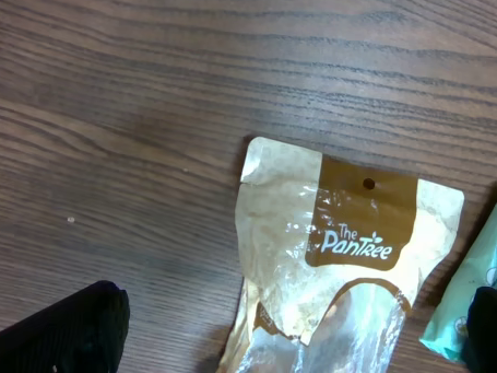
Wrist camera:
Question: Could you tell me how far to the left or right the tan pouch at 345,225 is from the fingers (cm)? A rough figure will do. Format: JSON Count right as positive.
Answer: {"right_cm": 3}

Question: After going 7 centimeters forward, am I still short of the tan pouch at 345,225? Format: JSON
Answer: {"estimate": true}

